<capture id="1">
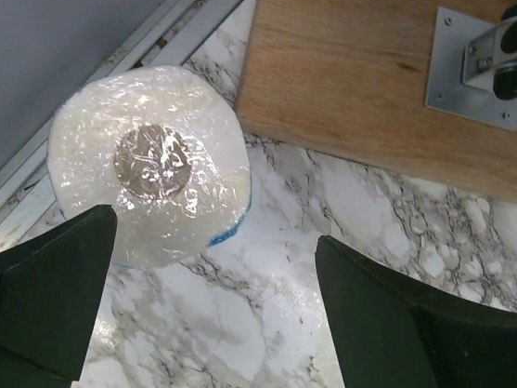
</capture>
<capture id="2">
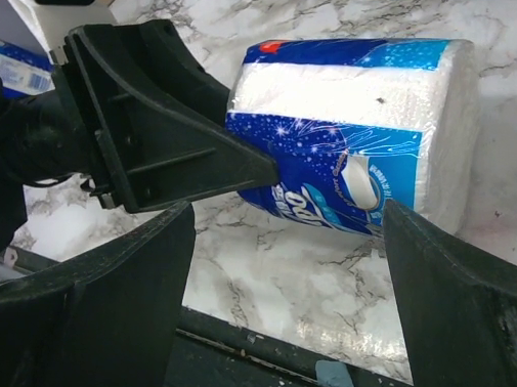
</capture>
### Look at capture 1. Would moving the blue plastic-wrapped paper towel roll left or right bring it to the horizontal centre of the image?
right

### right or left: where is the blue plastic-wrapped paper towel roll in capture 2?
right

